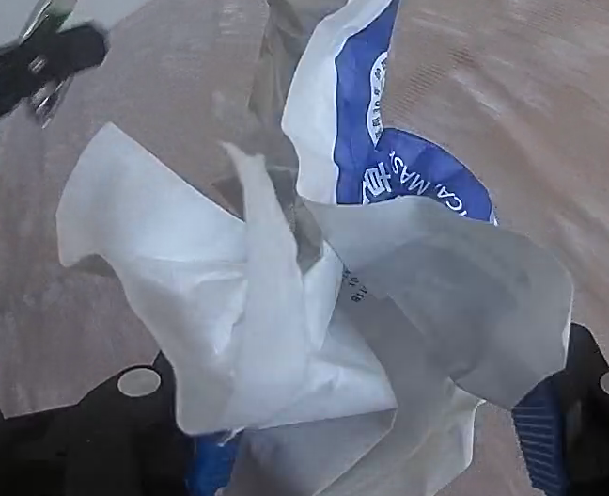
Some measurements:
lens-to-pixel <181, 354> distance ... 8.5 cm
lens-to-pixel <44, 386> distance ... 35.8 cm
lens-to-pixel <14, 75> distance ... 16.4 cm
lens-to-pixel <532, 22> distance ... 28.3 cm
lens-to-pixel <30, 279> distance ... 41.2 cm
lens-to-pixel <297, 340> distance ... 9.1 cm
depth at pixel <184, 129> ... 39.3 cm
